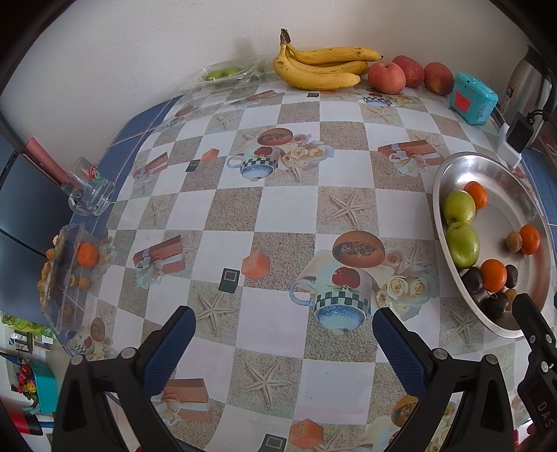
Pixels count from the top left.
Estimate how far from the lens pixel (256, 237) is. 23.0 cm
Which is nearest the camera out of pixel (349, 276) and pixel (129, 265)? pixel (349, 276)
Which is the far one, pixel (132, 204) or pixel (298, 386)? pixel (132, 204)
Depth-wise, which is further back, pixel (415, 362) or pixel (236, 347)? pixel (236, 347)
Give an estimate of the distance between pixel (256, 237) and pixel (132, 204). 25.5 cm
